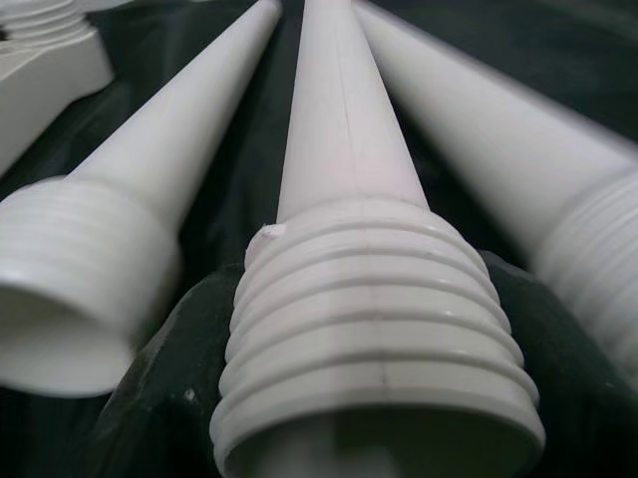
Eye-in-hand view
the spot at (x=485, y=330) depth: 2 inches
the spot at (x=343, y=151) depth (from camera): 3 inches
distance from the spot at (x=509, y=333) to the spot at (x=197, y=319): 2 inches
